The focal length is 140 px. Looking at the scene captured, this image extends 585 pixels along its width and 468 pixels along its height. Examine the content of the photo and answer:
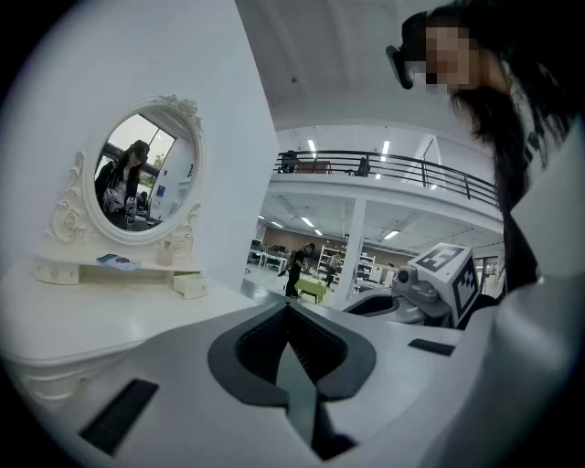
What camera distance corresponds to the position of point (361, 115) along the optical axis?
2806 millimetres

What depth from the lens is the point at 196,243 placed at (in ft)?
2.240

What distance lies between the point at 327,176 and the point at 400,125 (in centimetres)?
275.9

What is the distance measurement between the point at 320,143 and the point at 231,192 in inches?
209.23

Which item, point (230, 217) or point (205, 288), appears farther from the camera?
point (230, 217)

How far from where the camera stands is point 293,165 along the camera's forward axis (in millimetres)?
3497

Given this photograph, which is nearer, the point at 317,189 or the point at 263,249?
the point at 317,189

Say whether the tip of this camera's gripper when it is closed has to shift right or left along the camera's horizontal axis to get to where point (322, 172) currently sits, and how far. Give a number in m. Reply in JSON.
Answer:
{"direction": "right", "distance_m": 0.784}

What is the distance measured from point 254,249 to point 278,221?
142.7cm

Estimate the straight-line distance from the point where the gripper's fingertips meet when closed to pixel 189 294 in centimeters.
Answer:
55.6

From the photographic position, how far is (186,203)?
23.03 inches

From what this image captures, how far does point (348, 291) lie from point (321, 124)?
4.552 metres

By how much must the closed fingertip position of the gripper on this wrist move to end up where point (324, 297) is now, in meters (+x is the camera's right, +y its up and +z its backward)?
(0.934, -1.751, -3.496)

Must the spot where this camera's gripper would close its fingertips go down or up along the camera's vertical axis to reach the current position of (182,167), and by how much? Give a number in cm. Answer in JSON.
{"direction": "up", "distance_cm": 37.6}

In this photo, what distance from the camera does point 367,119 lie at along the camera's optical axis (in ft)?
9.283

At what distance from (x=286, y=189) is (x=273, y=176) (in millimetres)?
505

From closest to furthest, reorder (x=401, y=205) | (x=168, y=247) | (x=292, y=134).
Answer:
(x=168, y=247), (x=401, y=205), (x=292, y=134)

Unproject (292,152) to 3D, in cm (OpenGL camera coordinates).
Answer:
(7.0, 227.6, -352.4)

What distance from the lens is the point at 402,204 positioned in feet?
7.283

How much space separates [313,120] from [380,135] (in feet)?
7.998

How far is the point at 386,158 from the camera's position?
2991mm

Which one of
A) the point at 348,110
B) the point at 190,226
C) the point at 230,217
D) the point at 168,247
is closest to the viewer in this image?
the point at 168,247

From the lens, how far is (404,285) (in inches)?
5.78

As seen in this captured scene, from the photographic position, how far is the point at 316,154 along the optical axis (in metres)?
3.390

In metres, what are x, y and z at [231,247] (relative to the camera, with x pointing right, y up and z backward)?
(-0.431, -0.102, -0.963)

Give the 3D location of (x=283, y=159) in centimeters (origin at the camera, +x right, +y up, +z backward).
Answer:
(-18.4, 206.0, -355.7)

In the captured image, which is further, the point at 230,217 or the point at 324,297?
the point at 324,297
